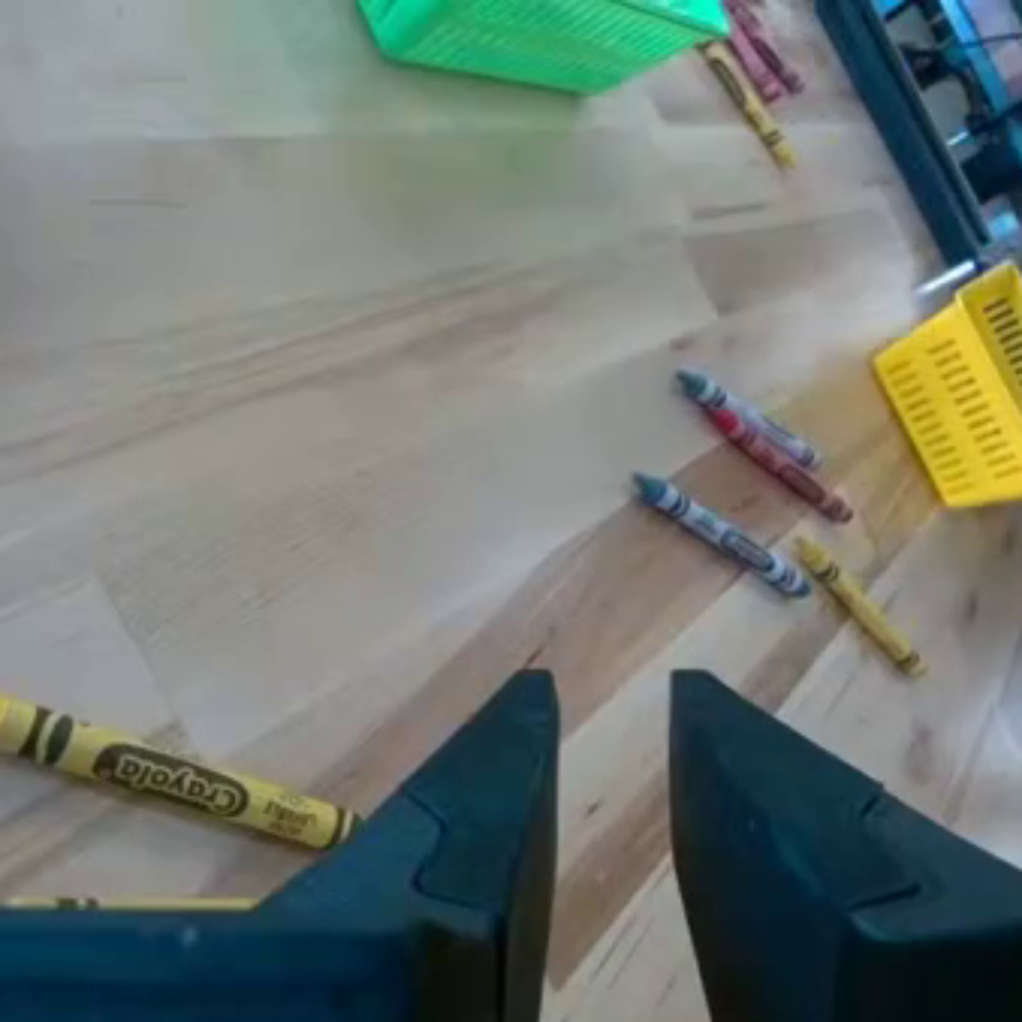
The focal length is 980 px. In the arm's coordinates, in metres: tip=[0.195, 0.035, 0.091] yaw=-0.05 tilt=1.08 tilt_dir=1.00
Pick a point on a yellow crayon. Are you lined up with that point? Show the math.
Yellow crayon: pixel (19, 728)
Spot straight below the gripper: (180, 873)
Gap right in the image ≈ -0.035 m
Gap up in the image ≈ 0.018 m
Image right, in the arm's axes = (cos(yaw), sin(yaw)) = (cos(-0.05), sin(-0.05)) = (0.999, -0.050)
Image up, in the arm's axes = (-sin(yaw), cos(yaw)) = (0.050, 0.999)
Move = gap right × image right + gap up × image up = -0.035 × (0.999, -0.050) + 0.018 × (0.050, 0.999) = (-0.034, 0.020) m
Goal = tip + move = (0.195, 0.035) + (-0.034, 0.020) = (0.161, 0.055) m
Length of the move = √((-0.034)² + 0.020²) = 0.039 m
Lined up (within 0.02 m)? 0.039 ≥ 0.02, so no
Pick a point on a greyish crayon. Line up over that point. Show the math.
Greyish crayon: pixel (661, 495)
Spot straight below the gripper: (180, 873)
Gap right in the image ≈ 0.139 m
Gap up in the image ≈ 0.140 m
Image right, in the arm's axes = (cos(yaw), sin(yaw)) = (cos(-0.05), sin(-0.05)) = (0.999, -0.050)
Image up, in the arm's axes = (-sin(yaw), cos(yaw)) = (0.050, 0.999)
Move = gap right × image right + gap up × image up = 0.139 × (0.999, -0.050) + 0.140 × (0.050, 0.999) = (0.146, 0.133) m
Goal = tip + move = (0.195, 0.035) + (0.146, 0.133) = (0.341, 0.168) m
Length of the move = √(0.146² + 0.133²) = 0.197 m
Lined up before the move (within 0.02 m)? 0.197 ≥ 0.02, so no
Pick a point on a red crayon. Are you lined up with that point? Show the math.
Red crayon: pixel (755, 447)
Spot straight below the gripper: (180, 873)
Gap right in the image ≈ 0.200 m
Gap up in the image ≈ 0.188 m
Image right, in the arm's axes = (cos(yaw), sin(yaw)) = (cos(-0.05), sin(-0.05)) = (0.999, -0.050)
Image up, in the arm's axes = (-sin(yaw), cos(yaw)) = (0.050, 0.999)
Move = gap right × image right + gap up × image up = 0.200 × (0.999, -0.050) + 0.188 × (0.050, 0.999) = (0.209, 0.178) m
Goal = tip + move = (0.195, 0.035) + (0.209, 0.178) = (0.404, 0.213) m
Length of the move = √(0.209² + 0.178²) = 0.275 m
Lined up (within 0.02 m)? 0.275 ≥ 0.02, so no
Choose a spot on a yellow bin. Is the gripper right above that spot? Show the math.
Yellow bin: pixel (978, 378)
Spot straight below the gripper: (180, 873)
Gap right in the image ≈ 0.334 m
Gap up in the image ≈ 0.272 m
Image right, in the arm's axes = (cos(yaw), sin(yaw)) = (cos(-0.05), sin(-0.05)) = (0.999, -0.050)
Image up, in the arm's axes = (-sin(yaw), cos(yaw)) = (0.050, 0.999)
Move = gap right × image right + gap up × image up = 0.334 × (0.999, -0.050) + 0.272 × (0.050, 0.999) = (0.347, 0.255) m
Goal = tip + move = (0.195, 0.035) + (0.347, 0.255) = (0.542, 0.290) m
Length of the move = √(0.347² + 0.255²) = 0.431 m
Lined up (within 0.02 m)? 0.431 ≥ 0.02, so no
